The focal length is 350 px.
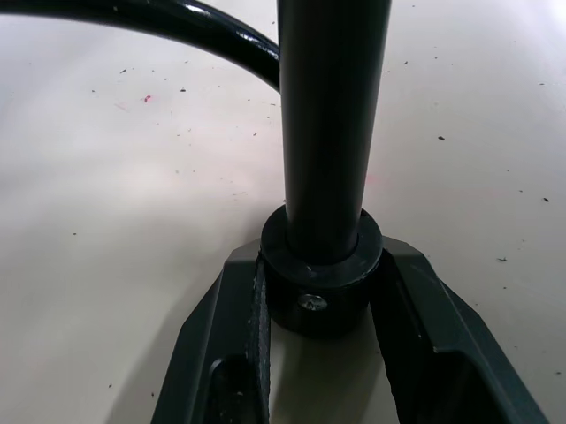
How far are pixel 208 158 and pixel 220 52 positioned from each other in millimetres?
65

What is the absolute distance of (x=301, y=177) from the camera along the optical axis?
0.065 metres

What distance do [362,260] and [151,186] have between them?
84mm

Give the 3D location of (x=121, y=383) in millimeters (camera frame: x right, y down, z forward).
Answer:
(-41, 44, 87)

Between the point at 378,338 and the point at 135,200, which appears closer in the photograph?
the point at 378,338

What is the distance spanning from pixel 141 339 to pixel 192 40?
7.6 centimetres

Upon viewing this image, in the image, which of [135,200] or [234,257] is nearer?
[234,257]

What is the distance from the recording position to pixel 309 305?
0.249ft

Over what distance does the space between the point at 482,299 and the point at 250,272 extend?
0.070 meters

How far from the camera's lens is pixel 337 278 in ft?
0.237

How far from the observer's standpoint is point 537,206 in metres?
0.118

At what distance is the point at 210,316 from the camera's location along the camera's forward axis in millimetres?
64

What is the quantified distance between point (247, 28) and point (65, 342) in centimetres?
9.2

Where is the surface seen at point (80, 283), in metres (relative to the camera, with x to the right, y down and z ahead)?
(-0.060, 0.022, 0.103)

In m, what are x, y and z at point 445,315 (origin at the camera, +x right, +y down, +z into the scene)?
(0.030, 0.019, 0.063)

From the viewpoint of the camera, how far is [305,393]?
85 mm

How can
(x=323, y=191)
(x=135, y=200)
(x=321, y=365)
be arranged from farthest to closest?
1. (x=135, y=200)
2. (x=321, y=365)
3. (x=323, y=191)

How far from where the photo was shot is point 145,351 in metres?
0.092

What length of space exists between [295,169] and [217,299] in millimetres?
28

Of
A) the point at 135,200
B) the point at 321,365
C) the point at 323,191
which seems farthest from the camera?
the point at 135,200

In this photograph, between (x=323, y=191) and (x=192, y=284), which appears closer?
(x=323, y=191)

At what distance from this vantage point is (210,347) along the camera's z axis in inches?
2.33

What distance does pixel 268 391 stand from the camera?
0.235ft
